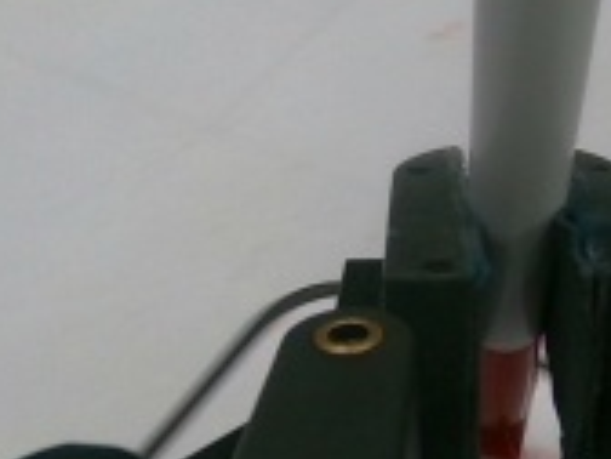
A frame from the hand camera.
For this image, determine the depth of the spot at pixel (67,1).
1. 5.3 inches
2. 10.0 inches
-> 2
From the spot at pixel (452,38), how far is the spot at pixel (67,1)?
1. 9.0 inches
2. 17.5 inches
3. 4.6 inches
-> 3
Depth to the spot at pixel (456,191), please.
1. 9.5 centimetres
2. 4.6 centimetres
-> 1
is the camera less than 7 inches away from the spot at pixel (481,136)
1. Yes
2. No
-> 1
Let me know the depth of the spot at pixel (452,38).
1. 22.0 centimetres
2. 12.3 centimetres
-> 1
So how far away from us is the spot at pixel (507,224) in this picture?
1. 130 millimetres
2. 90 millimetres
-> 2
